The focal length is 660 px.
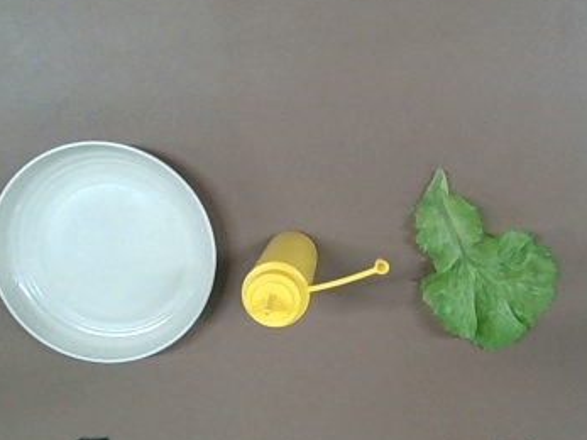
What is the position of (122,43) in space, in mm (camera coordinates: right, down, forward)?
(-146, -153, 580)

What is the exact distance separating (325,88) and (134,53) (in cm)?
16.8

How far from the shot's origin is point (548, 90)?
1.835 feet

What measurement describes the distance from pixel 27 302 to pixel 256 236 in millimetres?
212

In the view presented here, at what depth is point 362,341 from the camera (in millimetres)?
609

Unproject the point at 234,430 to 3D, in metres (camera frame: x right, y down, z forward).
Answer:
(-0.055, 0.202, 0.632)

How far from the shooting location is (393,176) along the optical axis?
0.582 m

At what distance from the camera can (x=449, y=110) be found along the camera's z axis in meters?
0.569

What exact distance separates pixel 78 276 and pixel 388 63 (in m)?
0.338

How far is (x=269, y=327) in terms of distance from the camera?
2.010ft

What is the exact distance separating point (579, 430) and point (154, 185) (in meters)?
0.462

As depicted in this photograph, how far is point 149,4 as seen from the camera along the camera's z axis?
22.57 inches

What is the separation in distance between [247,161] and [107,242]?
14.7 centimetres

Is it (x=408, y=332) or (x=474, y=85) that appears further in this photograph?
(x=408, y=332)

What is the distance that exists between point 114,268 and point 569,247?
41.6 cm

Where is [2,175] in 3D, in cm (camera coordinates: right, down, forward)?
(-25.8, -4.0, 60.8)

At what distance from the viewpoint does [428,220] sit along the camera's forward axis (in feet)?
1.882

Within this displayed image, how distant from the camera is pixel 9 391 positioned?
64.2 centimetres

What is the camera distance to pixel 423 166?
1.899 ft

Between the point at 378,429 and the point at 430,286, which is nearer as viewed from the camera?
the point at 430,286
